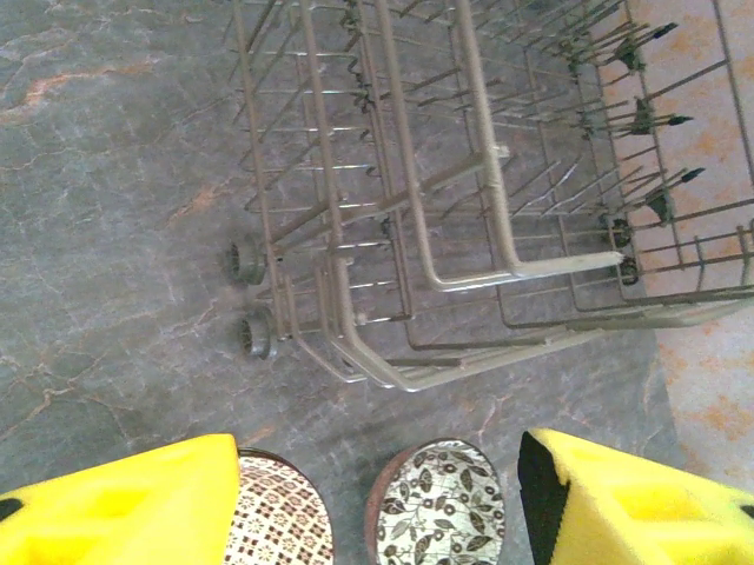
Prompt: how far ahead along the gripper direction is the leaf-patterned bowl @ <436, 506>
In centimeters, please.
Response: The leaf-patterned bowl @ <436, 506> is 19 cm ahead.

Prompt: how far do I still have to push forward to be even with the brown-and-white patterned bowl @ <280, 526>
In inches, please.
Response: Roughly 5 in.

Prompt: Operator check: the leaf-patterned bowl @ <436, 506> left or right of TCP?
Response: For the leaf-patterned bowl @ <436, 506>, it's right.

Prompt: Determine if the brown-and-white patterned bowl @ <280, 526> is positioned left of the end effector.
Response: yes

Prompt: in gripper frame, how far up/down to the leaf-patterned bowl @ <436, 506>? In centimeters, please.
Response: You'd move 25 cm down.

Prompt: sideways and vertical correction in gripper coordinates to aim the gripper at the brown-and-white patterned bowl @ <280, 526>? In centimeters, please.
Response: Shift 6 cm left and 18 cm down.

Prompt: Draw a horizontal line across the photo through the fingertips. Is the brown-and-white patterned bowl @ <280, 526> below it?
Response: Yes.

